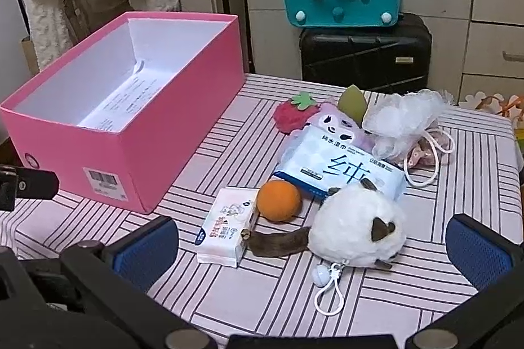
Which object, the white plush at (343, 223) or the orange ball, has the smaller real-world dimensions? The orange ball
Please say which way the white plush must be moved horizontally for it to be centred in this photo. Left
When the wipes pack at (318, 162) is moved to the white plush, is the motion up or down in the image? Down
